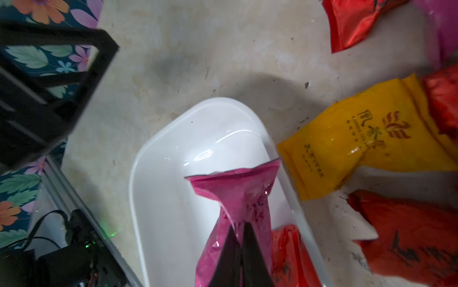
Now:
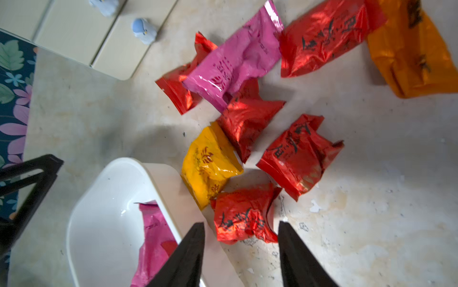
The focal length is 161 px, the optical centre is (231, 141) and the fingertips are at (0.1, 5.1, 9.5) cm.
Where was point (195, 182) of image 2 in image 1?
[337, 161]
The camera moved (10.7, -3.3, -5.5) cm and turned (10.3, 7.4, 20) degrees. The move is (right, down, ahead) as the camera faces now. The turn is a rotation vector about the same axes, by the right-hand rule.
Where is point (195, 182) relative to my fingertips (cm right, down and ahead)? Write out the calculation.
In image 1: (337, 161)
Lens distortion: small
Without the rotation = (337, 161) rotated by (-10.3, -7.4, -20) degrees = (316, 156)
Parallax in x = 316 - 195 = 121 px
Pixels from centre = 316 - 231 = 85 px
Depth = (focal length * move right - pixels from centre * move ahead) / parallax = (161 * 10.7 - 85 * (-5.5)) / 121 = (1722.7 - (-467.5)) / 121 = 2190.2 / 121 = 18.1 cm
Right of the camera: about -4.1 cm
Down from the camera: about 4.3 cm
Offset = (right, down, depth) - fingertips = (-4.1, 4.3, 18.1) - (0.1, 5.1, 9.5) = (-4.2, -0.8, 8.6) cm
Would the fingertips close on that exact spot? no
